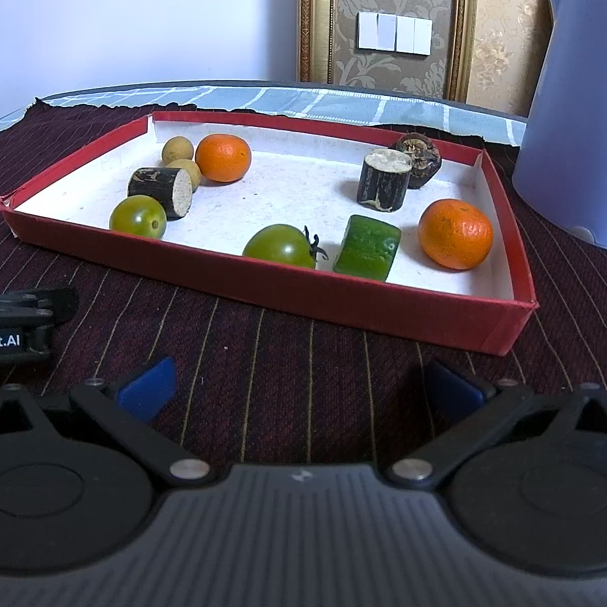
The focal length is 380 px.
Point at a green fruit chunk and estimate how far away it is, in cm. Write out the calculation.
Position in the image: (367, 246)
Edge pixels: (342, 241), (394, 258)
Apparent span = √((394 − 342)² + (258 − 241)²) = 55 px
Actual span ≈ 2.6 cm
Distance = focal length × actual span / apparent span = 380 × 2.6 / 55 = 18.0 cm
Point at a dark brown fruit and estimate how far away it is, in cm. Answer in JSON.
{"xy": [421, 154], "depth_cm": 26.7}
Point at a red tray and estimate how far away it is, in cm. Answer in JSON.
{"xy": [365, 309], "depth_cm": 16.0}
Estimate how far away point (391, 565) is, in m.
0.04
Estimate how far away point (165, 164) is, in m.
0.30
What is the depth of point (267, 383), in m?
0.15
